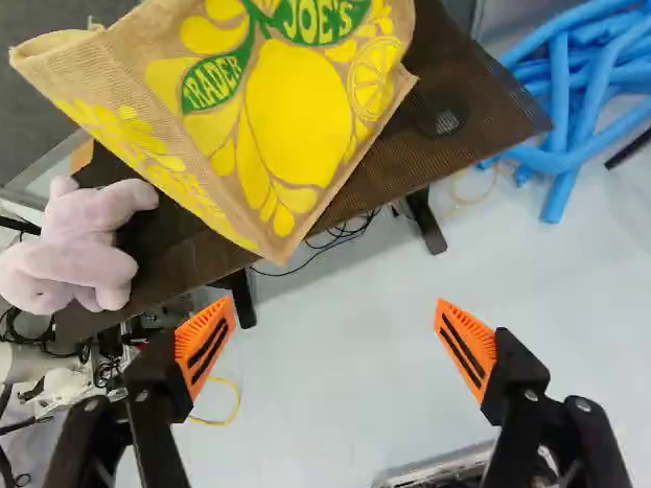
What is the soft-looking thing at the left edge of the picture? It's a pale pink plush toy.
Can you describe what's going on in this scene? Two orange-tipped gripper fingers reach in over a pale floor, near a dark mesh surface holding a printed tote bag and a plush toy. Blue tubes are piled on one side, while cables and assorted equipment clutter the other.
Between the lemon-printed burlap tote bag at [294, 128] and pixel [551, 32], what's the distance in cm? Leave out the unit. 114.2
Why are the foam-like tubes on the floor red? They're blue, not red.
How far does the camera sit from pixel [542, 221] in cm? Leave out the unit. 86.8
